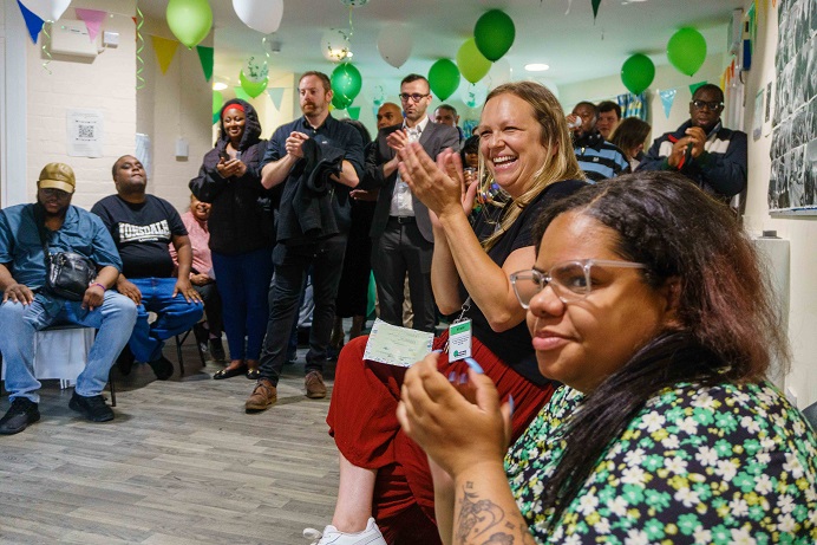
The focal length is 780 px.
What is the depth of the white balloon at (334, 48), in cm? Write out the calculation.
Edges: (336, 28), (336, 63)
Actual size ~ 30.0 cm
Size in pixels = 63 - 28 = 35 px
Distance = focal length * actual size / size in pixels = 780 * 30.0 / 35 = 668.6 cm
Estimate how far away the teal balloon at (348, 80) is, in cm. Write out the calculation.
Edges: (349, 62), (349, 104)
Actual size ~ 37.6 cm
Size in pixels = 104 - 62 = 42 px
Distance = focal length * actual size / size in pixels = 780 * 37.6 / 42 = 698.3 cm
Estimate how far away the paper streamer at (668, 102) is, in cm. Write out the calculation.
Edges: (664, 89), (668, 118)
Actual size ~ 32.6 cm
Size in pixels = sqrt((668 - 664)**2 + (118 - 89)**2) = 29 px
Distance = focal length * actual size / size in pixels = 780 * 32.6 / 29 = 876.8 cm
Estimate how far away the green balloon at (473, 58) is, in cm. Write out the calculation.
Edges: (459, 46), (483, 77)
Actual size ~ 34.4 cm
Size in pixels = sqrt((483 - 459)**2 + (77 - 46)**2) = 39 px
Distance = focal length * actual size / size in pixels = 780 * 34.4 / 39 = 688.0 cm
